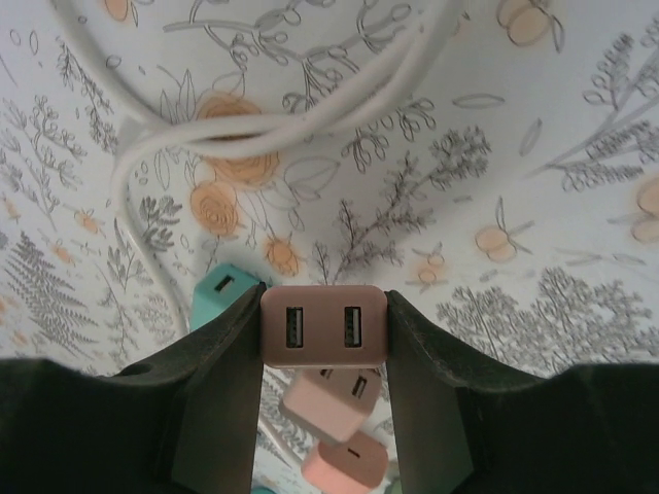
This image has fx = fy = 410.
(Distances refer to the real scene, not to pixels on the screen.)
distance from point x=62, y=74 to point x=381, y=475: 26.4 centimetres.
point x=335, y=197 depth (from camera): 15.7 centimetres.
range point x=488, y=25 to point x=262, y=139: 8.0 centimetres.
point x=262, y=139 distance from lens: 14.5 centimetres.
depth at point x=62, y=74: 18.0 centimetres.
